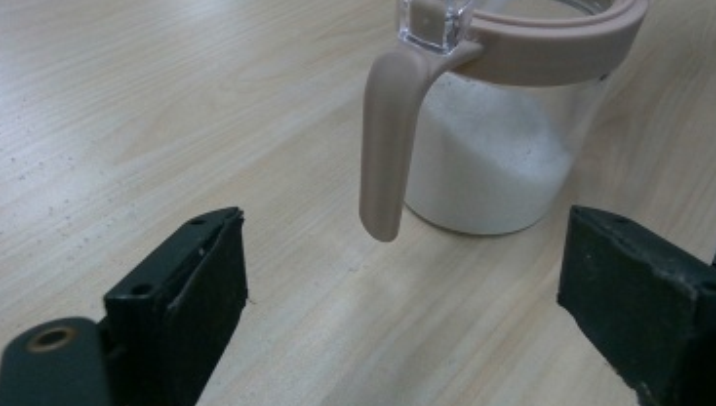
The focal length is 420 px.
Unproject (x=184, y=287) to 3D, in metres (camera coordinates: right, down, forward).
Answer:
(-0.029, 0.014, 0.071)

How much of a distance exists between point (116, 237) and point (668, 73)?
346 millimetres

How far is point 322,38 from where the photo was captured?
0.31 meters

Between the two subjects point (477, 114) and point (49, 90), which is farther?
point (49, 90)

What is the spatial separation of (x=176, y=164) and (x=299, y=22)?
6.64 inches

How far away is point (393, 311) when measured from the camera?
0.16 m

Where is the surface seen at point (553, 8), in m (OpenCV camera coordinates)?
(0.078, -0.078, 0.166)

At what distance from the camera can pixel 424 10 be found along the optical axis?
110 millimetres

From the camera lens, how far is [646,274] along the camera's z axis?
70mm

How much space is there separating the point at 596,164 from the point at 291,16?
0.814ft

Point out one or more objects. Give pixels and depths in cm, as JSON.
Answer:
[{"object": "jar", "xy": [504, 149], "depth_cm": 15.2}]

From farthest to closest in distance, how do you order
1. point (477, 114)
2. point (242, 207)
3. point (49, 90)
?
1. point (49, 90)
2. point (242, 207)
3. point (477, 114)

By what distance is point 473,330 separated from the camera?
0.16 meters

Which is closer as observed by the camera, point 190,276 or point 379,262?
point 190,276

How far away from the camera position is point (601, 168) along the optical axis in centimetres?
21.6

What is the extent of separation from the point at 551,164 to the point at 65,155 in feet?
0.78

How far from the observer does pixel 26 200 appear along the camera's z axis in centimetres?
20.5

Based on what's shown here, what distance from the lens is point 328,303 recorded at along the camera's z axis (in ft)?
0.55
